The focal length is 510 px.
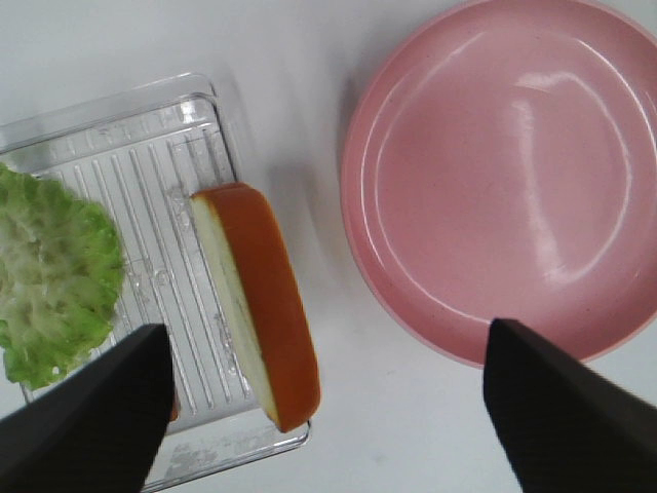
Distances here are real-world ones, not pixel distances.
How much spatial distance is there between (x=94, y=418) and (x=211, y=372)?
0.234 m

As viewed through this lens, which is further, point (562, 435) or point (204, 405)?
point (204, 405)

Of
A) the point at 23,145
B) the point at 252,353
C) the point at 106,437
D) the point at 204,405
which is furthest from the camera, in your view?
the point at 204,405

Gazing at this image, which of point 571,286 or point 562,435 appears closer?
point 562,435

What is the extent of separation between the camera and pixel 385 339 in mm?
313

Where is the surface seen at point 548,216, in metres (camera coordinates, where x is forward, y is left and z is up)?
(0.307, -0.134, 0.005)

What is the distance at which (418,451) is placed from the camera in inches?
12.52

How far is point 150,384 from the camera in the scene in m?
0.107

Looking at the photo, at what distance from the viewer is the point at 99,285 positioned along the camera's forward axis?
0.292 m

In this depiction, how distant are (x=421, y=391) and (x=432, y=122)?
0.165 m

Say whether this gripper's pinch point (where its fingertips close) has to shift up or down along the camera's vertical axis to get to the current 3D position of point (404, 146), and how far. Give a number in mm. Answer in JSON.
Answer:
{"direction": "up", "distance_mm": 78}

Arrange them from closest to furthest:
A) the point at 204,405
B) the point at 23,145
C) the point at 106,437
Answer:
the point at 106,437 < the point at 23,145 < the point at 204,405

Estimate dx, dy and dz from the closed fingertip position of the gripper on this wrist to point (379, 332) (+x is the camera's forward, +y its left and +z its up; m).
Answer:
(0.192, -0.033, -0.035)

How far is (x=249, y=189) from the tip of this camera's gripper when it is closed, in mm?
93

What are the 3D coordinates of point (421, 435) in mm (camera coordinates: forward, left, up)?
(318, -59, -132)

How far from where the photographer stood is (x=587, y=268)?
0.309 m

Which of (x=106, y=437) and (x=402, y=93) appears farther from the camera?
(x=402, y=93)

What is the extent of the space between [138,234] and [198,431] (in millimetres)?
125

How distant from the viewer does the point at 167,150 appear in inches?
11.79

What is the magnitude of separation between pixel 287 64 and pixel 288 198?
0.079 meters

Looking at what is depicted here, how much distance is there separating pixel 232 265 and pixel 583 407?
12.2cm

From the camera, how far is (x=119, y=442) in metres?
0.093

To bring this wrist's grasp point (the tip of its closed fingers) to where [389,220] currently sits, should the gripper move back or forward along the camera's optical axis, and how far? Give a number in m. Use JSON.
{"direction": "forward", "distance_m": 0.180}

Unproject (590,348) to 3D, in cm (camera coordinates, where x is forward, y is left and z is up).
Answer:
(29.3, -15.1, -7.1)

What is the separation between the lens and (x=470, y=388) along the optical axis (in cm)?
31.7

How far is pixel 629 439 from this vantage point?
2.79 inches

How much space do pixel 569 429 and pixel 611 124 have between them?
26.9 centimetres
